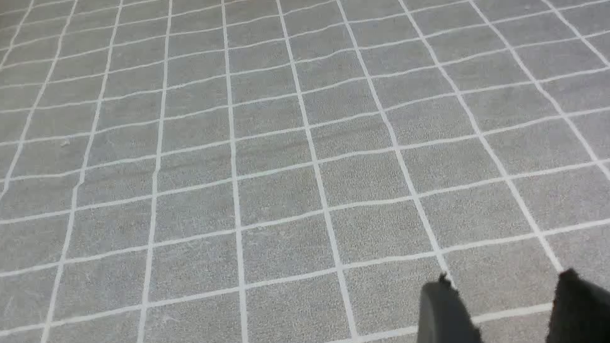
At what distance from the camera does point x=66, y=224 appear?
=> about 13.0 in
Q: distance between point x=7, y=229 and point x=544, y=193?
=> about 11.9 in
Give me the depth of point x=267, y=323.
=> about 10.3 in
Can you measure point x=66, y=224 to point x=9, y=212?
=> about 1.7 in
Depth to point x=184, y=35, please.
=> about 19.1 in
